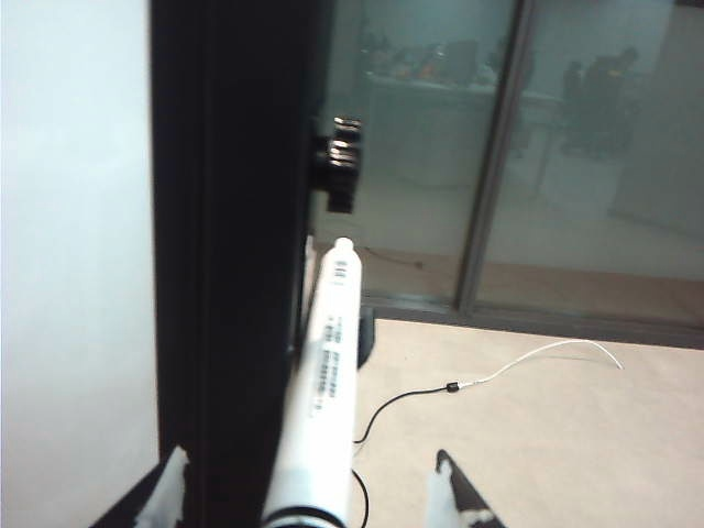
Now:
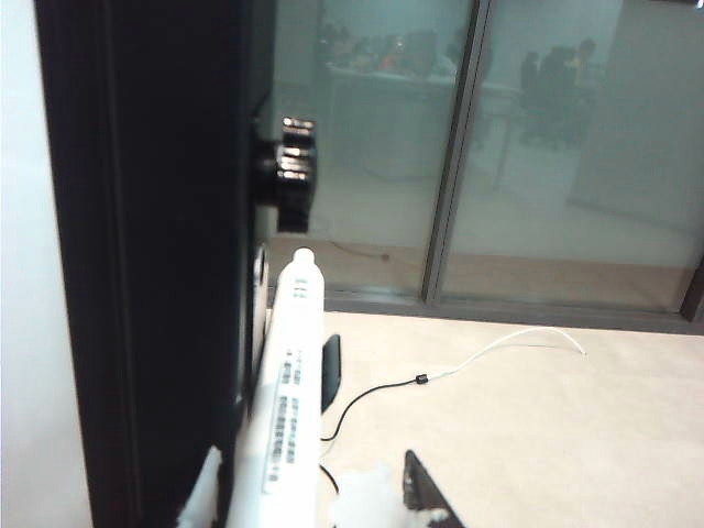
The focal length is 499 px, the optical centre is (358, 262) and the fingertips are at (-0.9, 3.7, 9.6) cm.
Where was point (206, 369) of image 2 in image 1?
[264, 319]
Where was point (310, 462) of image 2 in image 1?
[347, 401]
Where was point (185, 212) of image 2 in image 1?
[254, 189]
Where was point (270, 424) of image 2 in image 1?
[315, 369]
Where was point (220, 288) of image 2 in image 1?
[278, 252]
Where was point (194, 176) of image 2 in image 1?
[262, 160]
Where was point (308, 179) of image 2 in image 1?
[354, 167]
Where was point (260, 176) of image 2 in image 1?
[315, 165]
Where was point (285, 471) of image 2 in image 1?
[328, 403]
